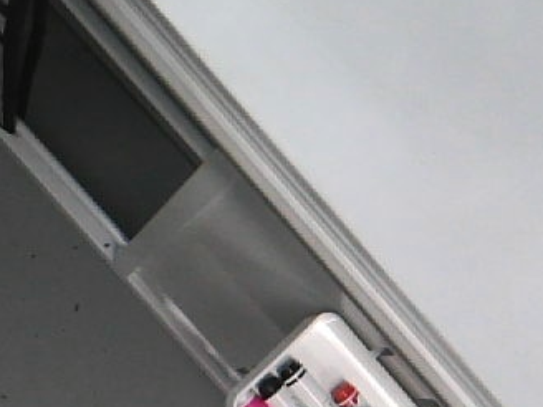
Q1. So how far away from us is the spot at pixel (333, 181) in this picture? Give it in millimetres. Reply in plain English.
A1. Close to 319 mm.

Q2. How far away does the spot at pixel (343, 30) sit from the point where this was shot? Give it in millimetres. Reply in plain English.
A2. The depth is 293 mm.

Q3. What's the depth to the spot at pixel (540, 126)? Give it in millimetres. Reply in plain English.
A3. Around 279 mm.

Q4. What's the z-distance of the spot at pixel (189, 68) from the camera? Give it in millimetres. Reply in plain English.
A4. The spot at pixel (189, 68) sits about 325 mm away.

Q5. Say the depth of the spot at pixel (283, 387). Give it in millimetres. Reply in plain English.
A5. It's roughly 457 mm from the lens.

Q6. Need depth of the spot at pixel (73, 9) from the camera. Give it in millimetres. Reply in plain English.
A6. It's roughly 440 mm from the lens.

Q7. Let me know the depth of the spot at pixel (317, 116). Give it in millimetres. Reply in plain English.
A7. Maybe 311 mm.

